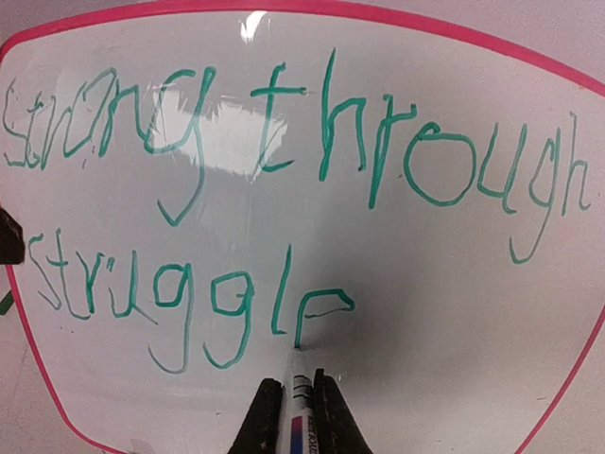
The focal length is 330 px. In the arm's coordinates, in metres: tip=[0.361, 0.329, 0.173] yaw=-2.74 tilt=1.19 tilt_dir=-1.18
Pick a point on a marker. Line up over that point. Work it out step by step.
Marker: at (297, 439)
Going straight down, the gripper lands at: (303, 390)
Gap right in the image ~ -0.002 m
Gap up in the image ~ -0.019 m
Image right, in the arm's axes = (cos(yaw), sin(yaw)) = (cos(-2.74), sin(-2.74)) = (-0.920, -0.391)
Image up, in the arm's axes = (-sin(yaw), cos(yaw)) = (0.391, -0.920)
Move = gap right * image right + gap up * image up = -0.002 * (-0.920, -0.391) + (-0.019) * (0.391, -0.920) = (-0.006, 0.018) m
Goal = tip + move = (0.361, 0.329) + (-0.006, 0.018) = (0.355, 0.347) m
Length of the move = sqrt((-0.006)**2 + 0.018**2) = 0.019 m
Already lined up (within 0.02 m)? 0.019 < 0.02, so yes
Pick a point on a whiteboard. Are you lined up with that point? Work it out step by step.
Whiteboard: at (385, 208)
Going straight down, the gripper lands at: (303, 390)
Gap right in the image ~ 0.030 m
Gap up in the image ~ 0.059 m
Image right, in the arm's axes = (cos(yaw), sin(yaw)) = (cos(-2.74), sin(-2.74)) = (-0.920, -0.391)
Image up, in the arm's axes = (-sin(yaw), cos(yaw)) = (0.391, -0.920)
Move = gap right * image right + gap up * image up = 0.030 * (-0.920, -0.391) + 0.059 * (0.391, -0.920) = (-0.005, -0.066) m
Goal = tip + move = (0.361, 0.329) + (-0.005, -0.066) = (0.356, 0.263) m
Length of the move = sqrt((-0.005)**2 + (-0.066)**2) = 0.066 m
Lined up (within 0.02 m)? 0.066 >= 0.02, so no
